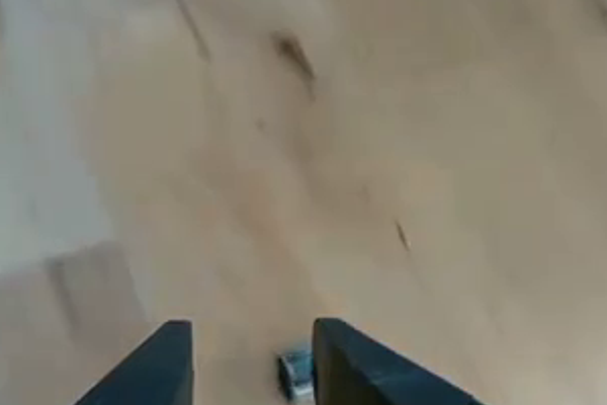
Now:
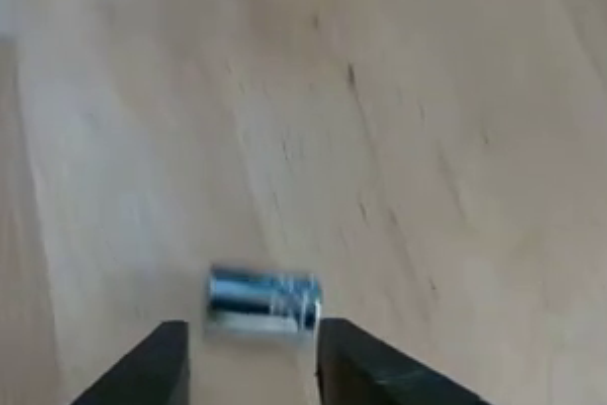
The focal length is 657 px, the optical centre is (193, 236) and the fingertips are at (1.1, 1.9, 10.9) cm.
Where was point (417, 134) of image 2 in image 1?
[459, 274]
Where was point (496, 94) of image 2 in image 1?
[509, 229]
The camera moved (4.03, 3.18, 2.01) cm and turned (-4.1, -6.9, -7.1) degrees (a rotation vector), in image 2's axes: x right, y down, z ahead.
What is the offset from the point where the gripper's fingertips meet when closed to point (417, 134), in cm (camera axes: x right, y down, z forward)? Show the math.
Same point in image 1: (459, 274)
Lens distortion: small
Corrected for the turn = (459, 274) rotated by (4.1, 6.9, 7.1) degrees = (551, 267)
Disparity in x = 551 - 417 = 134 px
Pixels from centre = 551 - 193 = 358 px
Depth = (focal length · move right - pixels from centre · move ahead) / disparity = (657 · 4.03 - 358 · 2.01) / 134 = (2647.71 - 719.58) / 134 = 1928.13 / 134 = 14.4 cm
Right of the camera = (x - centre x) · depth / focal length = (417 - 193) · 14.4 / 657 = 4.9 cm
Down from the camera = (y - centre y) · depth / focal length = (134 - 236) · 14.4 / 657 = -2.2 cm
From the fingertips = (right, down, depth) - fingertips = (4.9, -2.2, 14.4) - (1.1, 1.9, 10.9) = (3.8, -4.1, 3.5) cm
Between the fingers? no
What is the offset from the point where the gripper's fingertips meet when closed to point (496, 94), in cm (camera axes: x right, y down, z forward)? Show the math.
Same point in image 1: (509, 229)
Lens distortion: small
Corrected for the turn = (509, 229) rotated by (4.1, 6.9, 7.1) degrees = (615, 227)
Disparity in y = 227 - 94 = 133 px
Pixels from centre = 227 - 236 = -9 px
Depth = (focal length · move down - pixels from centre · move ahead) / disparity = (657 · 3.18 - (-9) · 2.01) / 133 = (2089.26 - (-18.09)) / 133 = 2107.35 / 133 = 15.8 cm
Right of the camera = (x - centre x) · depth / focal length = (496 - 193) · 15.8 / 657 = 7.3 cm
Down from the camera = (y - centre y) · depth / focal length = (94 - 236) · 15.8 / 657 = -3.4 cm
From the fingertips = (right, down, depth) - fingertips = (7.3, -3.4, 15.8) - (1.1, 1.9, 10.9) = (6.2, -5.3, 4.9) cm
Between the fingers? no
